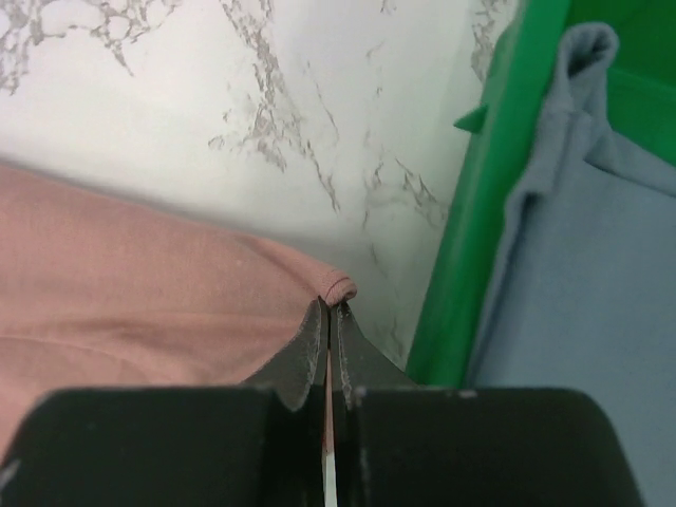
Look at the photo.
What distance separates pixel 558,100 from the camera? Use cm. -> about 11.6 centimeters
Looking at this photo, what's the depth of pixel 226,131? Use cm. -> about 17.1 centimeters
Is pixel 126,341 set back farther from the camera than pixel 196,483? -> yes
Please tell me the depth of pixel 338,381 as seen from the camera. Use cm. -> about 8.2 centimeters
